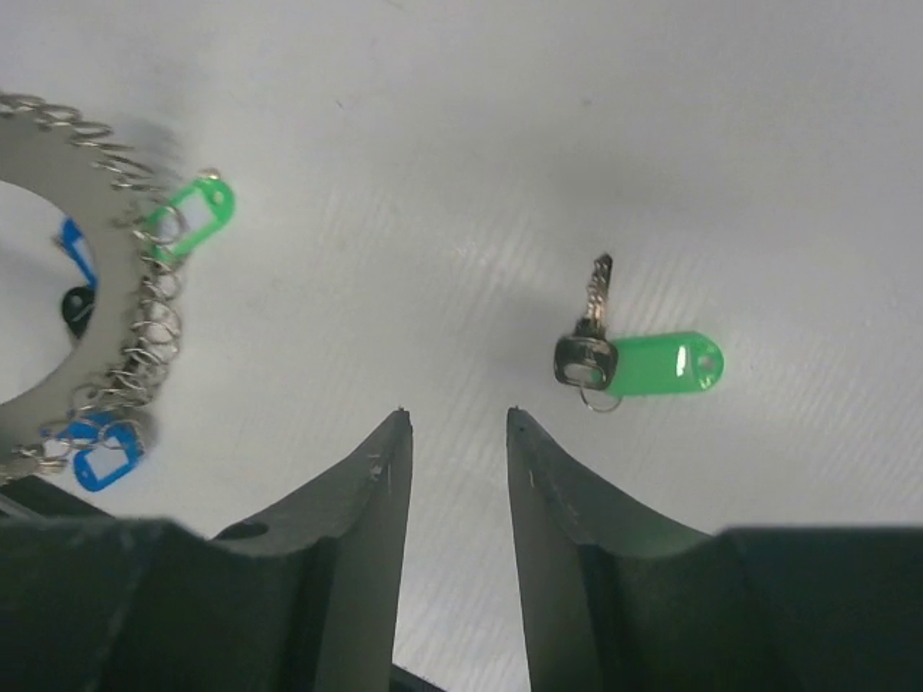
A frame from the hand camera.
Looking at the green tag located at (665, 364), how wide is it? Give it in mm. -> about 23 mm
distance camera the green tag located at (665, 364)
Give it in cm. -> about 21.7 cm
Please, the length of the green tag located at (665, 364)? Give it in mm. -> about 39 mm
